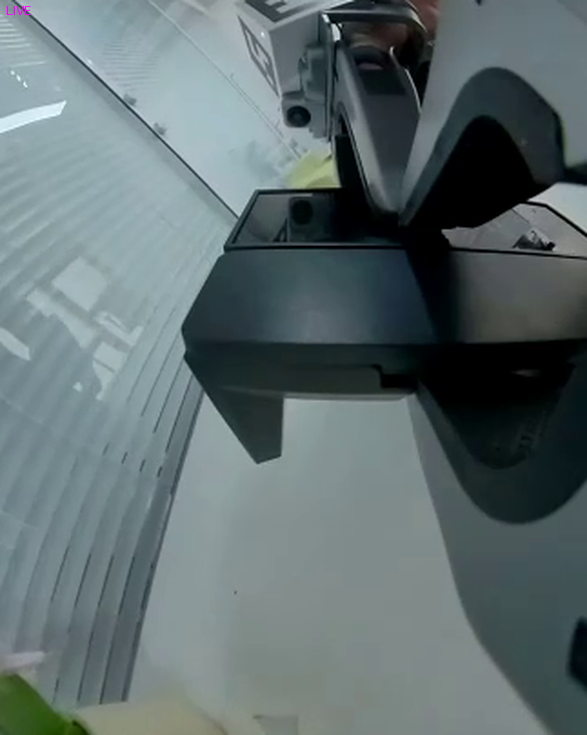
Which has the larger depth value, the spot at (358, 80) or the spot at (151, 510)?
spot at (151, 510)
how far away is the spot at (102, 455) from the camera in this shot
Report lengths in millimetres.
251
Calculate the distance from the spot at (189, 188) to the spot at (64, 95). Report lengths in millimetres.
310
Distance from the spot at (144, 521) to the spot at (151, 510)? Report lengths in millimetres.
14
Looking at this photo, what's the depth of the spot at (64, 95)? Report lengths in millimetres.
225
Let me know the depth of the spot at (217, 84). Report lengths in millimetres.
732
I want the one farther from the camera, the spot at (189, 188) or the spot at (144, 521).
spot at (189, 188)
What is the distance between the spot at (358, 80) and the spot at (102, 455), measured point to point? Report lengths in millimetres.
357
